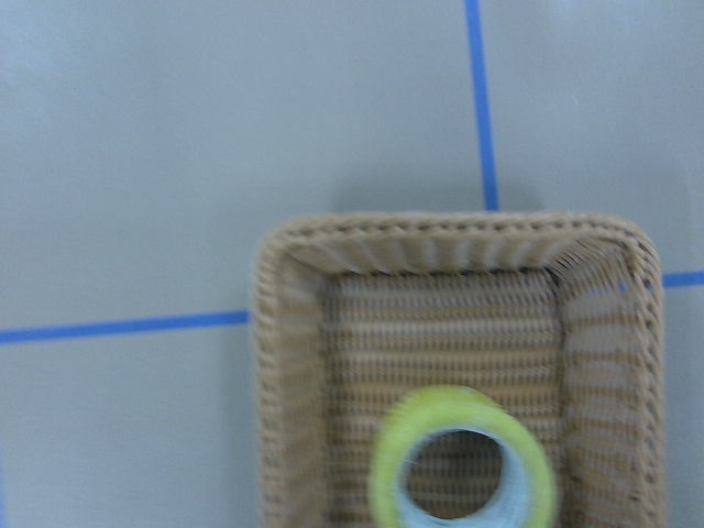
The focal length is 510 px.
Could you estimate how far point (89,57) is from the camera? roughly 382 millimeters
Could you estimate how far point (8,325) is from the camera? roughly 388 millimeters
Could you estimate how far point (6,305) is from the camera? roughly 388 millimeters
